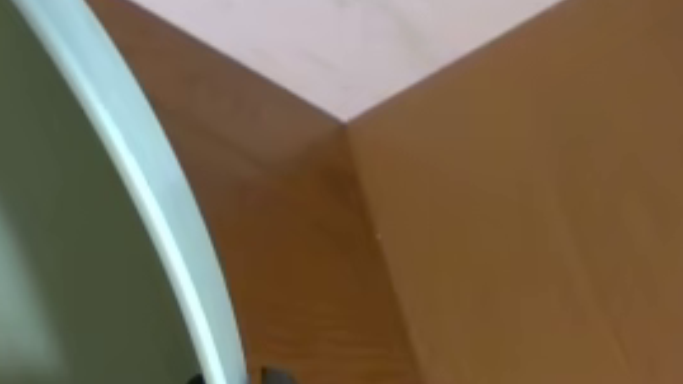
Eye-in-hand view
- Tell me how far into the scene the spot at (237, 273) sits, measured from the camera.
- 59.9 centimetres
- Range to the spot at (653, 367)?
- 64.9 centimetres
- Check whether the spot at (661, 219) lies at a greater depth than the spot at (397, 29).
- no
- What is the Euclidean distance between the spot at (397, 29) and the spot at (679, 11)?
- 23.2 centimetres
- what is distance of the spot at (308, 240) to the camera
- 71.5 centimetres
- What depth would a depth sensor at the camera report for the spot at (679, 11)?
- 69.9 centimetres
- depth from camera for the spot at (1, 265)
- 11.1 centimetres
